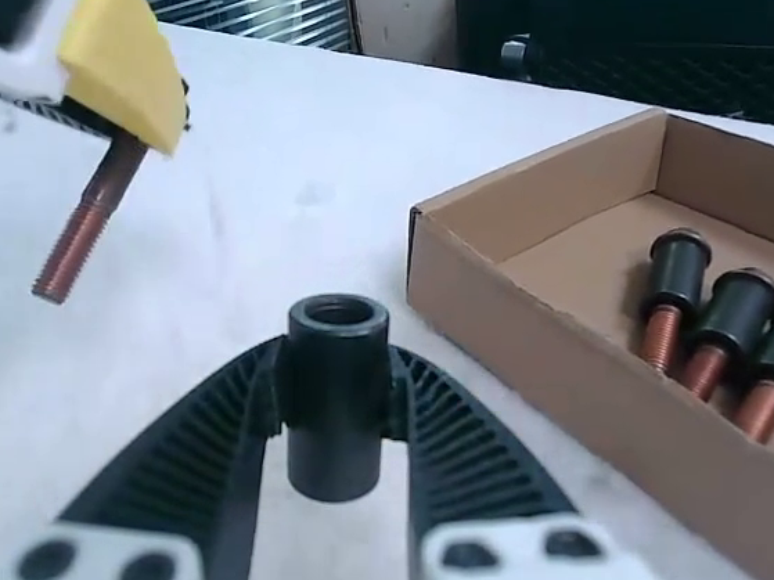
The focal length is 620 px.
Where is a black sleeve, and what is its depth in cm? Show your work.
Position in the image: (337, 402)
Endpoints: (333, 294), (333, 501)
Apparent size = 501 - 294 = 207 px
Physical size ≈ 4.2 cm
Depth = focal length × physical size / apparent size = 620 × 4.2 / 207 = 12.6 cm
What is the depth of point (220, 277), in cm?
26.7
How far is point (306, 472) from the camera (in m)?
0.126
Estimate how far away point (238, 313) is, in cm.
24.7
